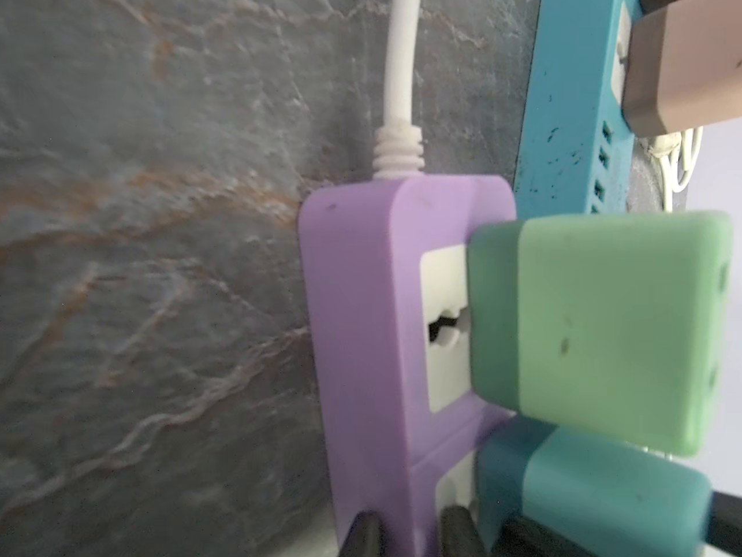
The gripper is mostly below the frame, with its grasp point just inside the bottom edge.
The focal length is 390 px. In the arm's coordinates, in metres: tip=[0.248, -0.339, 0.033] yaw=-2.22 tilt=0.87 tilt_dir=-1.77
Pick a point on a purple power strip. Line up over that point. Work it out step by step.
Purple power strip: pixel (366, 330)
Spot straight below the gripper: (399, 536)
Offset right in the image: about -0.008 m
Offset up in the image: about 0.048 m
Image right, in the arm's axes = (cos(yaw), sin(yaw)) = (cos(-2.22), sin(-2.22)) = (-0.605, -0.797)
Image up, in the arm's axes = (-sin(yaw), cos(yaw)) = (0.797, -0.605)
Move = offset right * image right + offset up * image up = -0.008 * (-0.605, -0.797) + 0.048 * (0.797, -0.605) = (0.043, -0.023) m
Target = tip + move = (0.248, -0.339) + (0.043, -0.023) = (0.291, -0.362) m
Distance to move = sqrt(0.043^2 + (-0.023)^2) = 0.049 m
Lined up before moving (within 0.02 m)? 0.049 >= 0.02, so no
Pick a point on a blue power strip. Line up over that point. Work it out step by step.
Blue power strip: pixel (566, 90)
Spot straight below the gripper: (399, 536)
Offset right in the image: about 0.100 m
Offset up in the image: about 0.124 m
Image right, in the arm's axes = (cos(yaw), sin(yaw)) = (cos(-2.22), sin(-2.22)) = (-0.605, -0.797)
Image up, in the arm's axes = (-sin(yaw), cos(yaw)) = (0.797, -0.605)
Move = offset right * image right + offset up * image up = 0.100 * (-0.605, -0.797) + 0.124 * (0.797, -0.605) = (0.038, -0.155) m
Target = tip + move = (0.248, -0.339) + (0.038, -0.155) = (0.286, -0.494) m
Distance to move = sqrt(0.038^2 + (-0.155)^2) = 0.160 m
Lined up before moving (within 0.02 m)? 0.160 >= 0.02, so no
